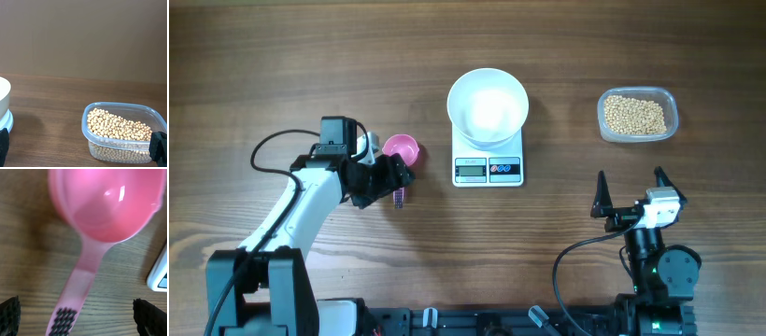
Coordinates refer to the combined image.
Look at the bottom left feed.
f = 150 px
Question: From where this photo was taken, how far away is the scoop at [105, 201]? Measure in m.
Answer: ~0.117 meters.

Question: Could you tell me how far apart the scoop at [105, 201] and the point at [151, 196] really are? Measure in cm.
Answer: ~3.2 centimeters.

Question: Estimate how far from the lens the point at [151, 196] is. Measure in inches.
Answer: ~4.0 inches.

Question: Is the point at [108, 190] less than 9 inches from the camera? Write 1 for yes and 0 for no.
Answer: 1

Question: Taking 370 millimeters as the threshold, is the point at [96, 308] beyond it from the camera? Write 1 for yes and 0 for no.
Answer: 0

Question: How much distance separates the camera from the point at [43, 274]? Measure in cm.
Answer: ~12.0 centimeters.

